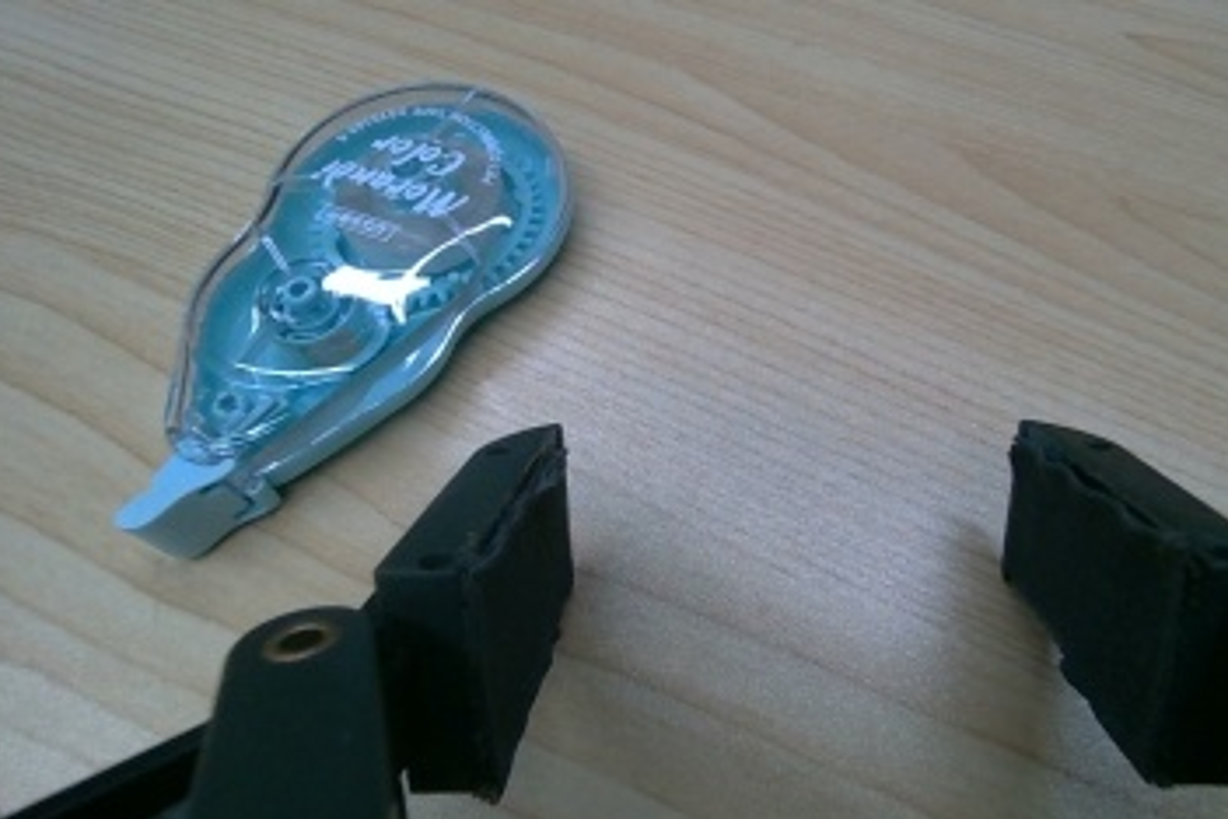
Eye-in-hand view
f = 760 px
From one end to the other, the correction tape is roughly 9.3 centimetres.
